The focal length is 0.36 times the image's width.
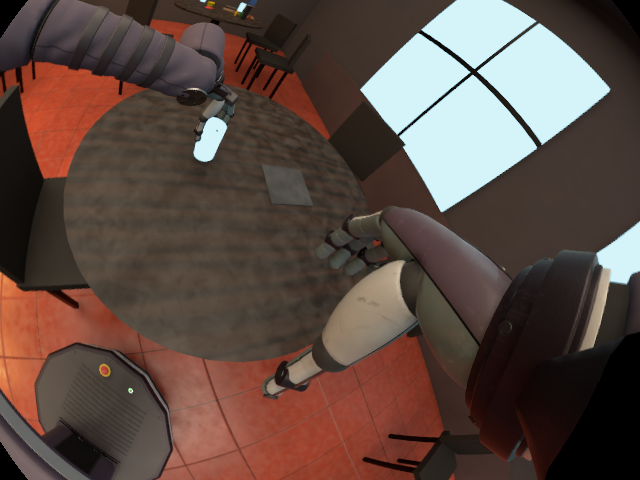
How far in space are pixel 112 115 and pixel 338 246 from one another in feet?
2.308

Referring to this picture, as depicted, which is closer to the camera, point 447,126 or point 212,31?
point 212,31

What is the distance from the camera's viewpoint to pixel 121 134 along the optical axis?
14.91 inches

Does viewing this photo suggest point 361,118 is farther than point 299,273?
Yes

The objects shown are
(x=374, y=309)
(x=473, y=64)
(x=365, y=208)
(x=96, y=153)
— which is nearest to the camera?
(x=374, y=309)

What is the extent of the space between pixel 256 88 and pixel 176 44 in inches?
107.38

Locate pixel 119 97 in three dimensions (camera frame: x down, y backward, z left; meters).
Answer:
(-1.205, -1.113, 1.696)

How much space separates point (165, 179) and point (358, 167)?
4.127 ft

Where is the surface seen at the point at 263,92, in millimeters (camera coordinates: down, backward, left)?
(-1800, -2320, 689)

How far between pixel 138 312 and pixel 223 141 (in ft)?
1.640

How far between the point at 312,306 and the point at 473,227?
1.631m

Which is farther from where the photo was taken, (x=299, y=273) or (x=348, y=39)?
(x=348, y=39)

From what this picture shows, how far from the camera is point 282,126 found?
30.72 inches

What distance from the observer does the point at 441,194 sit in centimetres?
169.8

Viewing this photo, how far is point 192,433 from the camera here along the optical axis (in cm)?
67.2

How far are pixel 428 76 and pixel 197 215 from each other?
229.9 cm

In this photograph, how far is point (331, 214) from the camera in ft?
2.309

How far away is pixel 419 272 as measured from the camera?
0.078 m

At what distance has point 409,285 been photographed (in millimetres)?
77

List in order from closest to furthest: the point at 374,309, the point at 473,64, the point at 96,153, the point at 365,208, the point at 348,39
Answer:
the point at 374,309, the point at 96,153, the point at 365,208, the point at 473,64, the point at 348,39

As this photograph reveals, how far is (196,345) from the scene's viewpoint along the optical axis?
329 mm

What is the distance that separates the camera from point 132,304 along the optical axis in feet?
0.944

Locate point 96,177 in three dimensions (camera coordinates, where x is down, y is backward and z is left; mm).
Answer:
(-136, -311, 485)
